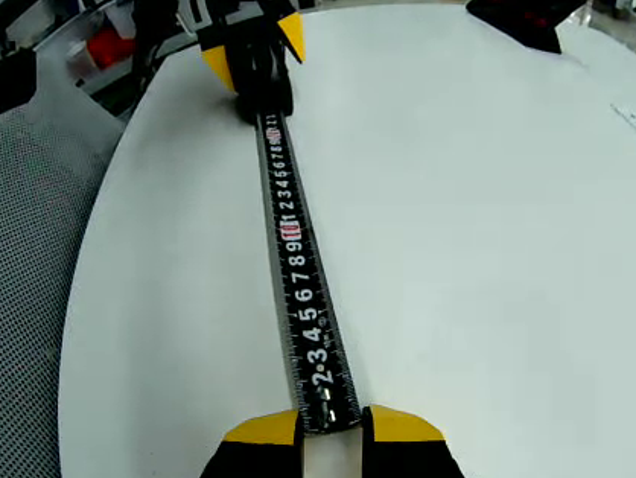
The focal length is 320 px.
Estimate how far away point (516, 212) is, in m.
0.175
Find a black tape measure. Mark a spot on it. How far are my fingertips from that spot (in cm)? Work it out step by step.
Where the fingertips would meet: pixel (342, 398), depth ≈ 12.5 cm
Black tape measure: pixel (327, 407), depth ≈ 11.4 cm
Ahead = object depth − fingertip depth = 11.4 − 12.5 = -1.1 cm
Right of the fingertips ≈ -0.6 cm
Down from the fingertips ≈ -0.2 cm
Distance = √(ahead² + right² + down²) = √((-1.1)² + (-0.6)² + (-0.2)²) = 1.3 cm
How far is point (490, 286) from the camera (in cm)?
15.1
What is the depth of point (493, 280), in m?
0.152
